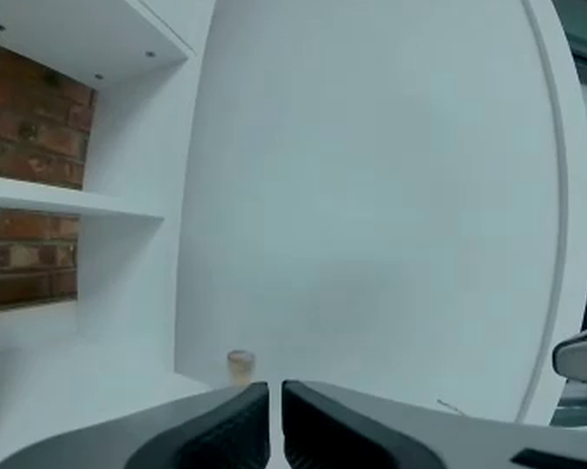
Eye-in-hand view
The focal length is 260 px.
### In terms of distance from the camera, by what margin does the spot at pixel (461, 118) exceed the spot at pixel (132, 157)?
18.3 cm.

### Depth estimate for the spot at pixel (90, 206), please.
22.1 cm.

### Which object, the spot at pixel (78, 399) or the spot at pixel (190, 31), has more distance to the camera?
The spot at pixel (190, 31).

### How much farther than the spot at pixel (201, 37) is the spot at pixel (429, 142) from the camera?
20.3 cm.

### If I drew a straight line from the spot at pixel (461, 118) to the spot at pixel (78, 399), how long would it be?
86.0 cm.

